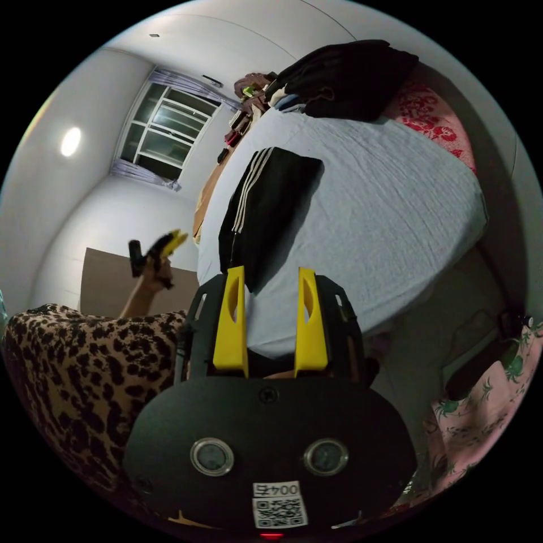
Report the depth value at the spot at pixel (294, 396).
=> About 44 mm
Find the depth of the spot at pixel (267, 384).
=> About 48 mm
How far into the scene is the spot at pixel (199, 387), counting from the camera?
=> About 45 mm
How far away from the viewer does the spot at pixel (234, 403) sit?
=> About 42 mm
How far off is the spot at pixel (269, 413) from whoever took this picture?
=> About 40 mm
